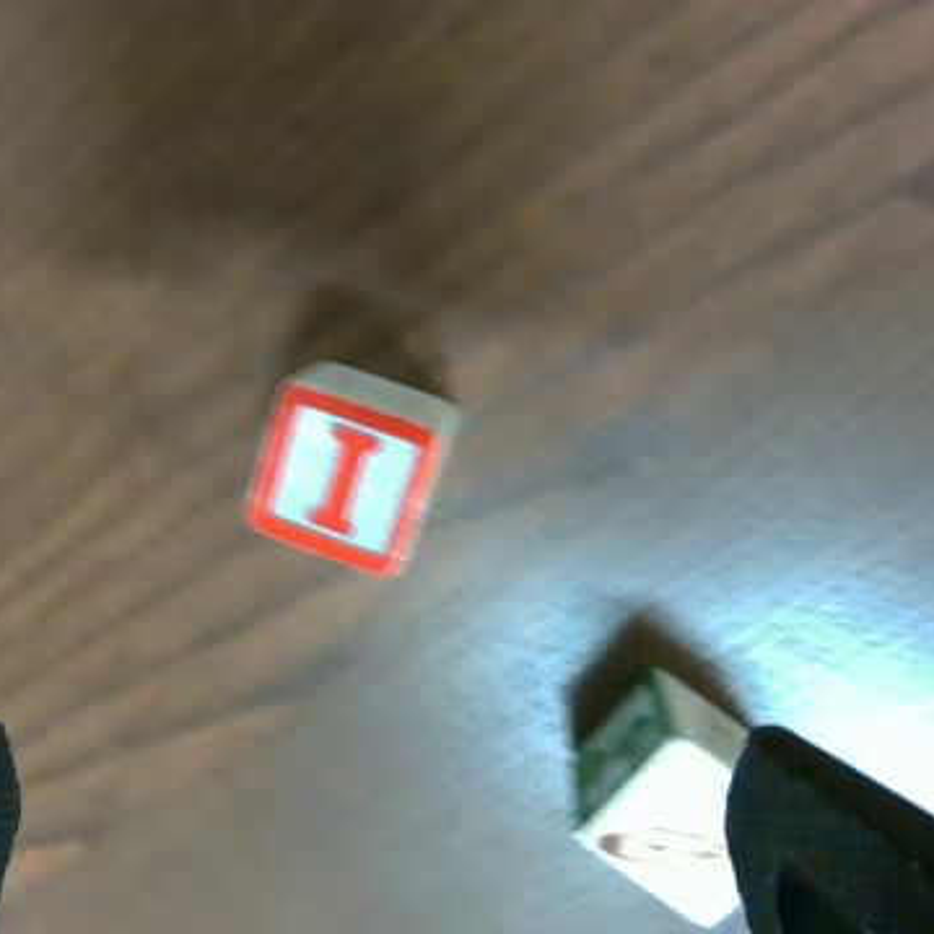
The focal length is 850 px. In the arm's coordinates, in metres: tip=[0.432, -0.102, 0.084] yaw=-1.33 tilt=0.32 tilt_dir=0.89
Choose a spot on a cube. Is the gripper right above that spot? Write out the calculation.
Cube: pixel (354, 444)
Where the gripper would land: (443, 538)
Gap right in the image ≈ -0.013 m
Gap up in the image ≈ 0.026 m
Image right, in the arm's axes = (cos(yaw), sin(yaw)) = (cos(-1.33), sin(-1.33)) = (0.238, -0.971)
Image up, in the arm's axes = (-sin(yaw), cos(yaw)) = (0.971, 0.238)
Move = gap right * image right + gap up * image up = -0.013 * (0.238, -0.971) + 0.026 * (0.971, 0.238) = (0.022, 0.019) m
Goal = tip + move = (0.432, -0.102) + (0.022, 0.019) = (0.454, -0.083) m
Distance to move = sqrt(0.022^2 + 0.019^2) = 0.029 m
Lined up (within 0.02 m)? 0.029 >= 0.02, so no
